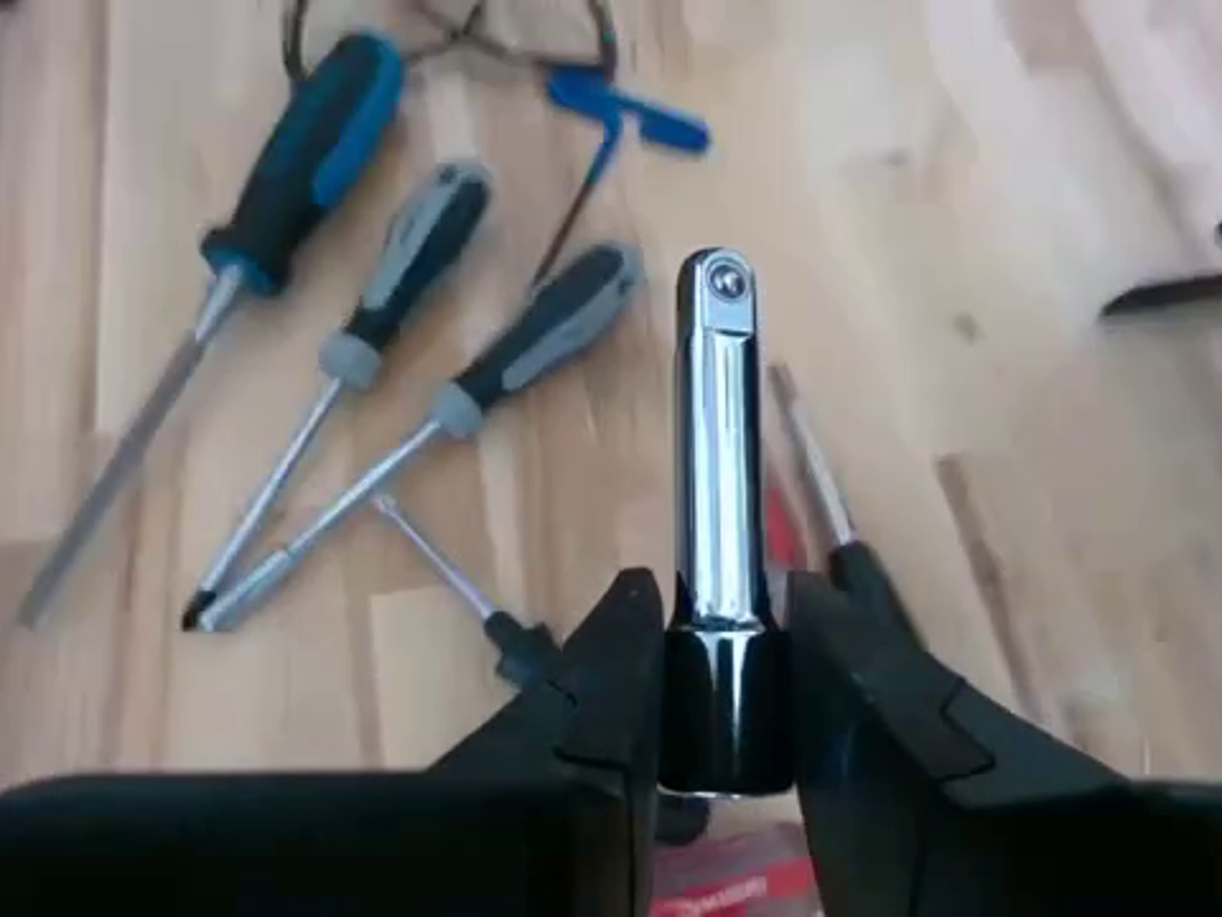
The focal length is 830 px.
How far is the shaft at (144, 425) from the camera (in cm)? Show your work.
True span ≈ 13.6 cm
Edge pixels: (24, 625), (239, 270)
Apparent span = √((239 - 24)² + (625 - 270)²) = 415 px
Depth = focal length · true span / apparent span = 830 · 13.6 / 415 = 27.2 cm
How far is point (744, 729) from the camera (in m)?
0.092
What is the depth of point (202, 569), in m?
0.275
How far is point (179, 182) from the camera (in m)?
0.329
